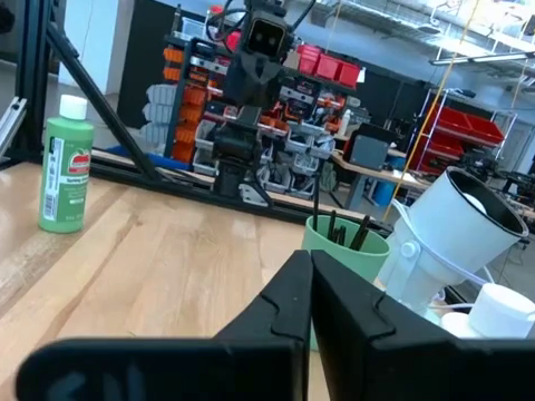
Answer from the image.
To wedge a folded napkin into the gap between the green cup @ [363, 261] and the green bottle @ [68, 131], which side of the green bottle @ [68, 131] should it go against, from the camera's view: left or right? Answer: right
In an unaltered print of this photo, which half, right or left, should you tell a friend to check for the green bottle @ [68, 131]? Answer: left
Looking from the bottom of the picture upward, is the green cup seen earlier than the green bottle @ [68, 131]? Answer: yes
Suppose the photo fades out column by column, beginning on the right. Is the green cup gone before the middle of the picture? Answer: yes
